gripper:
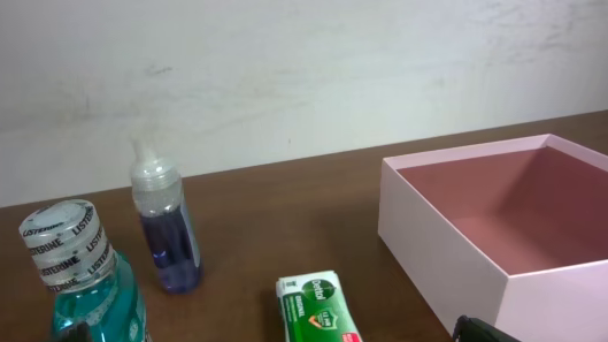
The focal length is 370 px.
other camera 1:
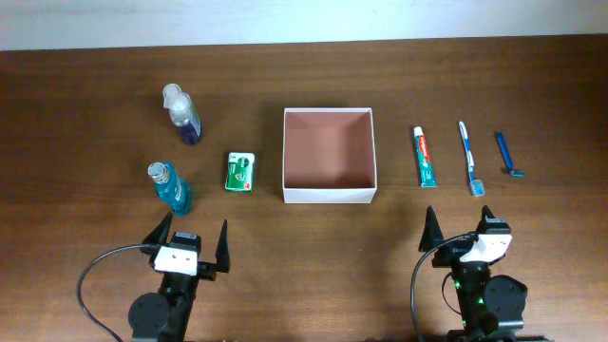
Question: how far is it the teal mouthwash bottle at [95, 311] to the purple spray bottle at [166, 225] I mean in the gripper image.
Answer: about 17 centimeters

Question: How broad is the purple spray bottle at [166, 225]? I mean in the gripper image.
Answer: about 4 centimeters

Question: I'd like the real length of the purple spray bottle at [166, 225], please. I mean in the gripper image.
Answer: about 14 centimeters

